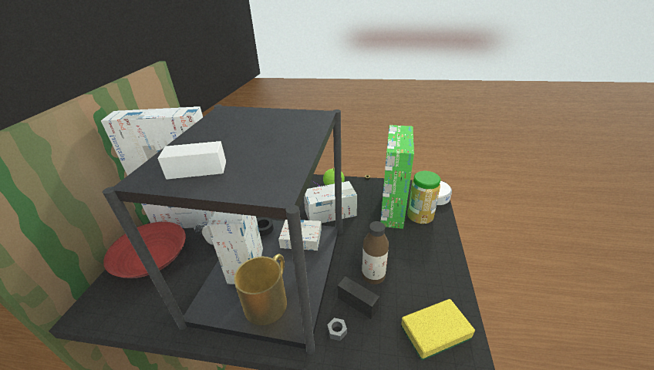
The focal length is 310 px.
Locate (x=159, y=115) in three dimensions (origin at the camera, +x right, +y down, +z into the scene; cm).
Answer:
(-35.9, -14.9, 66.6)

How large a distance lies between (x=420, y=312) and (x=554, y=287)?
5.187 ft

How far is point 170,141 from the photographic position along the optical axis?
0.69 meters

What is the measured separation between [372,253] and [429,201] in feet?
0.79

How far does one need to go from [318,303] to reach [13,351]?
1.85 meters

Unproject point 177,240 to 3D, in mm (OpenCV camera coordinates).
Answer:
(-373, 140, 776)

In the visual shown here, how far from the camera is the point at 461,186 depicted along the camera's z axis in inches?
97.64

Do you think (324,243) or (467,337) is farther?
(324,243)

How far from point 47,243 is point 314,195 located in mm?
556

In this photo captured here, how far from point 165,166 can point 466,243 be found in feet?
6.43

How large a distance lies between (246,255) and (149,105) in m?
0.53

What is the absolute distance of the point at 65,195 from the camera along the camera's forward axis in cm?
63.1

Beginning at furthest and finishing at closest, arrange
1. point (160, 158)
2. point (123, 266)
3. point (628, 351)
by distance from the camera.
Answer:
point (628, 351) > point (123, 266) > point (160, 158)

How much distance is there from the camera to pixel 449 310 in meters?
0.58

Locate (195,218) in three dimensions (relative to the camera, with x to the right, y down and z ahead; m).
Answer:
(-0.346, 0.088, 0.818)

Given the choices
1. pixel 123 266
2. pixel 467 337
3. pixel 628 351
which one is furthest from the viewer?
pixel 628 351

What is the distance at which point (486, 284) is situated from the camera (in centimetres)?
173.4

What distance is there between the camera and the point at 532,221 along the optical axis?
6.983ft

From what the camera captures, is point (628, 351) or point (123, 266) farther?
point (628, 351)

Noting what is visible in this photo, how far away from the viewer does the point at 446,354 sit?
1.792ft

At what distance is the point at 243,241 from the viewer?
589 millimetres

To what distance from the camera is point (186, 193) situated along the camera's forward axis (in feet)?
1.32
